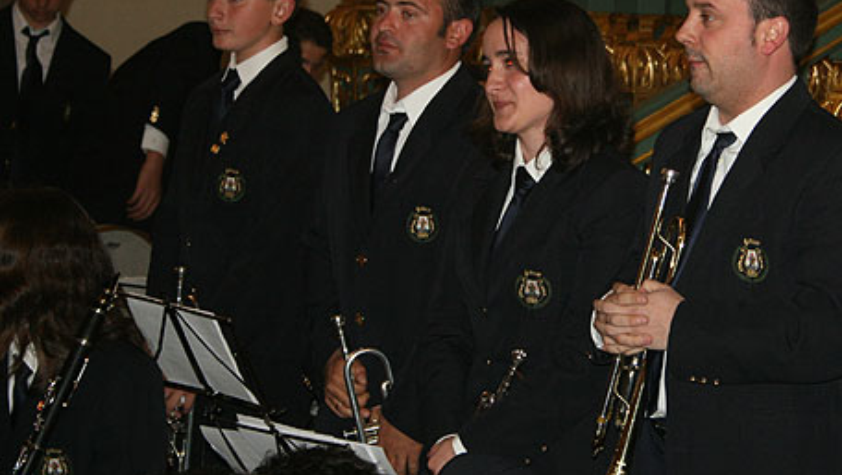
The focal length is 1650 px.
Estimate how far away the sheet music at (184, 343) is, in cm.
384.6
